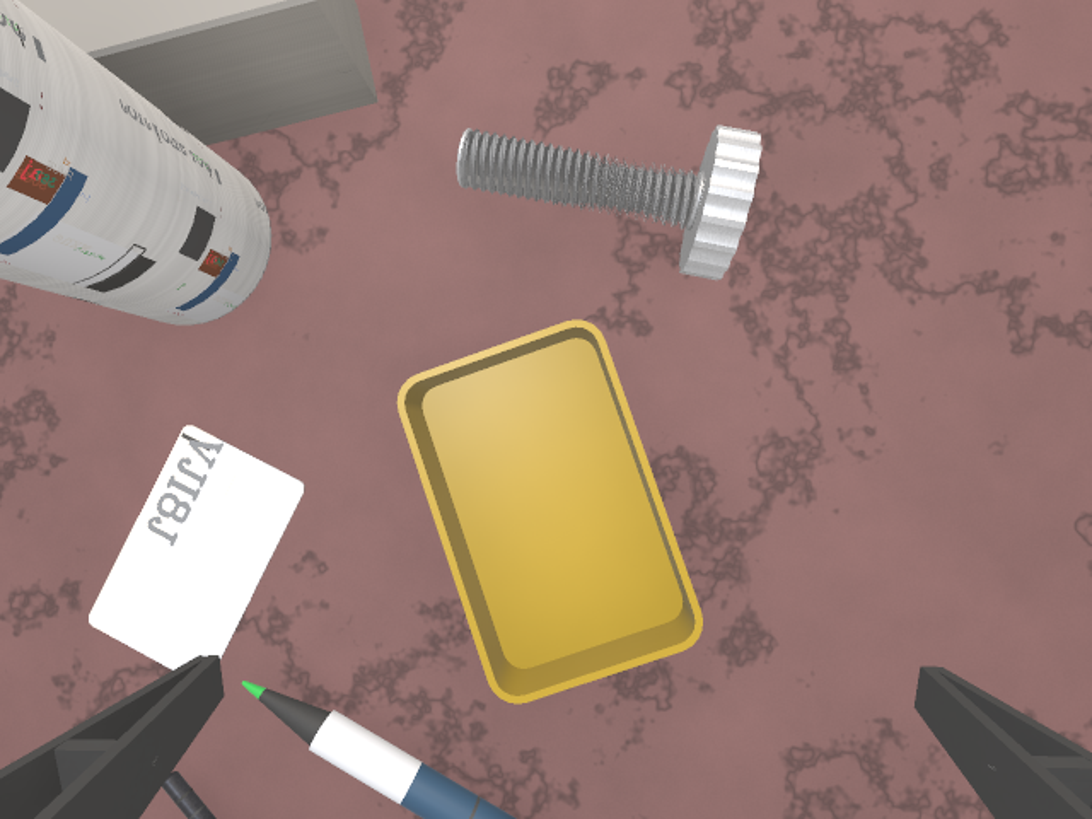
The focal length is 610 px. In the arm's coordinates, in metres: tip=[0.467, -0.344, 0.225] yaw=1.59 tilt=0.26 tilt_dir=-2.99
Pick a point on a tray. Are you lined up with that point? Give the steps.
Tray: pixel (548, 512)
Spot straight below the gripper: (574, 528)
Offset right in the image ≈ -0.010 m
Offset up in the image ≈ 0.006 m
Image right, in the arm's axes = (cos(yaw), sin(yaw)) = (cos(1.59), sin(1.59)) = (-0.019, 1.000)
Image up, in the arm's axes = (-sin(yaw), cos(yaw)) = (-1.000, -0.019)
Move = offset right · image right + offset up · image up = -0.010 · (-0.019, 1.000) + 0.006 · (-1.000, -0.019) = (-0.006, -0.010) m
Goal = tip + move = (0.467, -0.344) + (-0.006, -0.010) = (0.461, -0.354) m
Distance to move = √((-0.006)² + (-0.010)²) = 0.012 m
Lined up (within 0.02 m)? 0.012 < 0.02, so yes
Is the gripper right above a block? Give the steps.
Block: pixel (226, 57)
Spot straight below the gripper: (574, 528)
Offset right in the image ≈ -0.112 m
Offset up in the image ≈ 0.155 m
Image right, in the arm's axes = (cos(yaw), sin(yaw)) = (cos(1.59), sin(1.59)) = (-0.019, 1.000)
Image up, in the arm's axes = (-sin(yaw), cos(yaw)) = (-1.000, -0.019)
Move = offset right · image right + offset up · image up = -0.112 · (-0.019, 1.000) + 0.155 · (-1.000, -0.019) = (-0.153, -0.115) m
Goal = tip + move = (0.467, -0.344) + (-0.153, -0.115) = (0.314, -0.459) m
Distance to move = √((-0.153)² + (-0.115)²) = 0.191 m
Lined up (within 0.02 m)? 0.191 ≥ 0.02, so no
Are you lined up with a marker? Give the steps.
Marker: pixel (376, 761)
Spot straight below the gripper: (574, 528)
Offset right in the image ≈ -0.070 m
Offset up in the image ≈ -0.081 m
Image right, in the arm's axes = (cos(yaw), sin(yaw)) = (cos(1.59), sin(1.59)) = (-0.019, 1.000)
Image up, in the arm's axes = (-sin(yaw), cos(yaw)) = (-1.000, -0.019)
Move = offset right · image right + offset up · image up = -0.070 · (-0.019, 1.000) + (-0.081) · (-1.000, -0.019) = (0.082, -0.068) m
Goal = tip + move = (0.467, -0.344) + (0.082, -0.068) = (0.549, -0.412) m
Distance to move = √(0.082² + (-0.068)²) = 0.107 m
Lined up (within 0.02 m)? 0.107 ≥ 0.02, so no
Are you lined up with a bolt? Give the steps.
Bolt: pixel (630, 186)
Spot straight below the gripper: (574, 528)
Offset right in the image ≈ 0.018 m
Offset up in the image ≈ 0.116 m
Image right, in the arm's axes = (cos(yaw), sin(yaw)) = (cos(1.59), sin(1.59)) = (-0.019, 1.000)
Image up, in the arm's axes = (-sin(yaw), cos(yaw)) = (-1.000, -0.019)
Move = offset right · image right + offset up · image up = 0.018 · (-0.019, 1.000) + 0.116 · (-1.000, -0.019) = (-0.116, 0.016) m
Goal = tip + move = (0.467, -0.344) + (-0.116, 0.016) = (0.351, -0.328) m
Distance to move = √((-0.116)² + 0.016²) = 0.117 m
Lined up (within 0.02 m)? 0.117 ≥ 0.02, so no
